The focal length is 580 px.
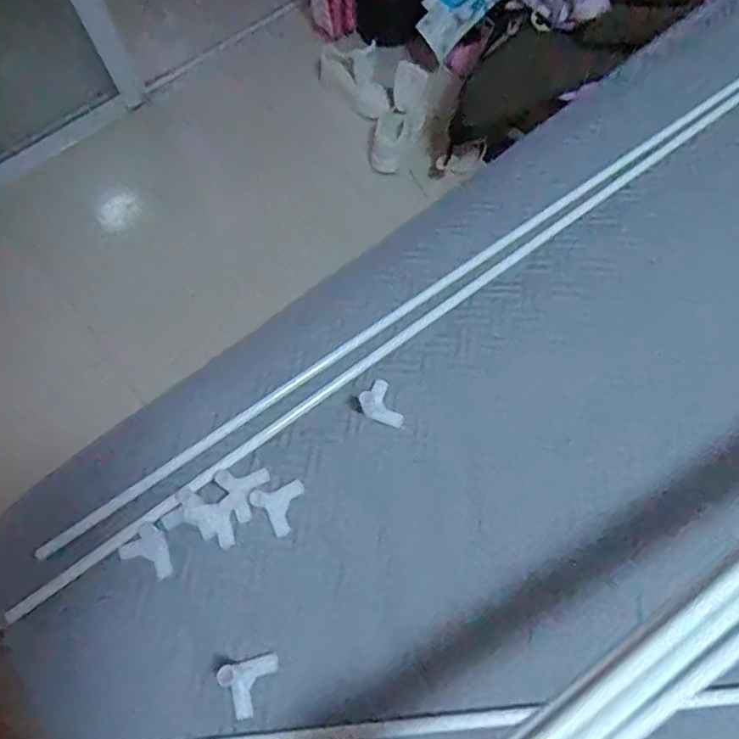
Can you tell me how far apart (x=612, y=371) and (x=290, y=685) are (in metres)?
0.563

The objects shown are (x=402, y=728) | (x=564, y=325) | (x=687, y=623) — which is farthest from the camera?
(x=564, y=325)

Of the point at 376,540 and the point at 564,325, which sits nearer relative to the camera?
the point at 376,540

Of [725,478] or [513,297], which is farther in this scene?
[513,297]

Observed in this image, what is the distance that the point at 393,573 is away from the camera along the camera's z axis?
27.72 inches

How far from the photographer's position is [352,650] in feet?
2.168

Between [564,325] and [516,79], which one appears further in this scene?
[516,79]

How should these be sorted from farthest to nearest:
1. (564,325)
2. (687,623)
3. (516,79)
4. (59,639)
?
(516,79), (564,325), (59,639), (687,623)

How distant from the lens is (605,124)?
96.2cm

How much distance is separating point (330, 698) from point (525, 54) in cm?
144.3

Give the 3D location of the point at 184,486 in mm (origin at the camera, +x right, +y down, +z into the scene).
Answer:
(-228, 145, 716)

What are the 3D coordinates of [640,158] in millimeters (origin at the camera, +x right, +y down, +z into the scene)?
(427, -333, 922)

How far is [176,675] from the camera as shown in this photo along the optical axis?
654 millimetres

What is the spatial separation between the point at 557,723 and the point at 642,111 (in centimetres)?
93.0

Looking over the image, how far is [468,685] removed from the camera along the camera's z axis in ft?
2.070

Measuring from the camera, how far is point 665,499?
0.711 m

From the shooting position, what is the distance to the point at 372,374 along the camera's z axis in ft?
2.583

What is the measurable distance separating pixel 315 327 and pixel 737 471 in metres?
0.566

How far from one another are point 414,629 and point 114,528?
383 mm

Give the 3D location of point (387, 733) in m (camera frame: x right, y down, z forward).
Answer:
(0.019, 0.386, 0.616)

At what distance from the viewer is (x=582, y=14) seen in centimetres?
125.8

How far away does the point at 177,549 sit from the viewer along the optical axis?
702mm

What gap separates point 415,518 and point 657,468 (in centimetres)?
30.8
